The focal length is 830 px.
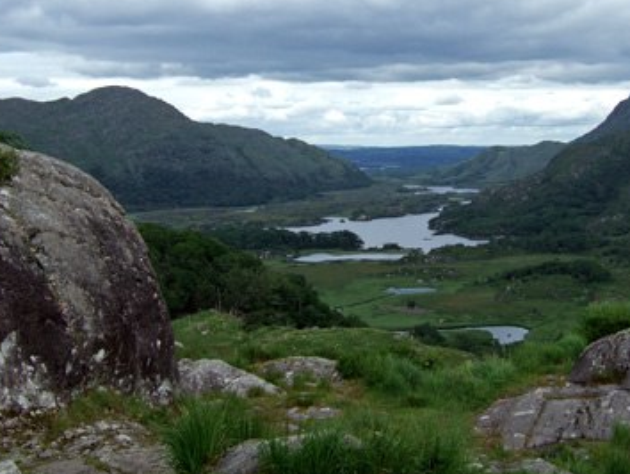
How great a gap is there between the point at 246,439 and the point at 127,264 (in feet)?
14.8

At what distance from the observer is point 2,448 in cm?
962

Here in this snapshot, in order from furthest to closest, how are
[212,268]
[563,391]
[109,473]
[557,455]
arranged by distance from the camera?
[212,268] → [563,391] → [557,455] → [109,473]

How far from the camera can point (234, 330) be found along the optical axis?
87.8 feet

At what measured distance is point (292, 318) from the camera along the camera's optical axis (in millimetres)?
65264

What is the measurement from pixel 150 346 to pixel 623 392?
7554mm

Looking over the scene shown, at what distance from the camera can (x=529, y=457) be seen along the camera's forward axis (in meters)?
11.3

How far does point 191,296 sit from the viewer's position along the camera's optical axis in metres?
66.0

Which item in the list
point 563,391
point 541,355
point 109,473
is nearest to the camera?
point 109,473

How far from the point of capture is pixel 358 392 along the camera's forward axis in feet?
52.9

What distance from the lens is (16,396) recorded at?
10322 millimetres

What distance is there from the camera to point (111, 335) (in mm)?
11751

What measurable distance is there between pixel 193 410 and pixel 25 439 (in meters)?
2.20

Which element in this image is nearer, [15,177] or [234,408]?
[234,408]

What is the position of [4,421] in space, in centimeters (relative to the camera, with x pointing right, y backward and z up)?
(-361, -1006, -215)

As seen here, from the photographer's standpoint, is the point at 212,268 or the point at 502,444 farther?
the point at 212,268

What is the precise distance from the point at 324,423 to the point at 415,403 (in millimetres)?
6210

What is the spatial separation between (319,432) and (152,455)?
7.77ft

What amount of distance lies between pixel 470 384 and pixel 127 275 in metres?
6.90

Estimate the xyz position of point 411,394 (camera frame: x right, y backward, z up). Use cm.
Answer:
(182, -1557, -295)

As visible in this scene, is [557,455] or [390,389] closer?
[557,455]

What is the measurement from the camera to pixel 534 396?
46.6 feet

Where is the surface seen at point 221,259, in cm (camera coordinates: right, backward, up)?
(-860, -7823, -206)
